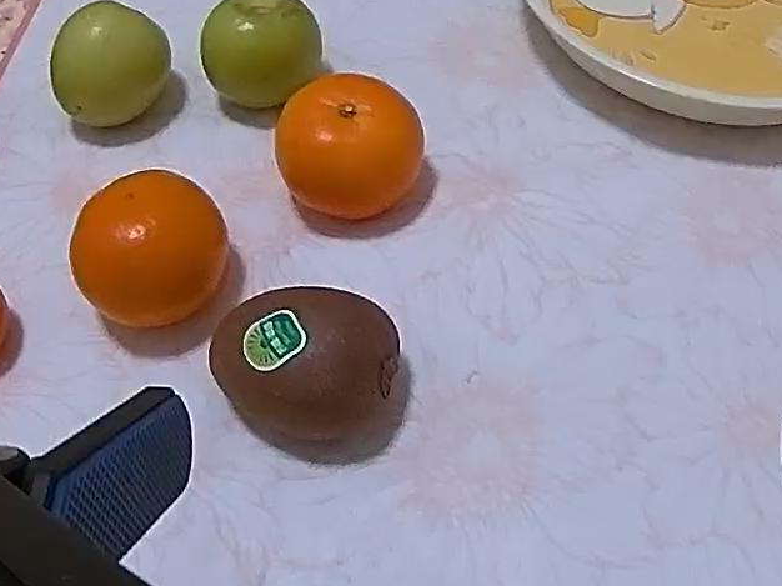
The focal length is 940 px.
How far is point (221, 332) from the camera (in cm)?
29.4
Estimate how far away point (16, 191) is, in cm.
36.9
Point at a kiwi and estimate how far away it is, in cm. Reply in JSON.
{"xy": [304, 364], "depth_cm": 27.8}
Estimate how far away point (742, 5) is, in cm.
44.5
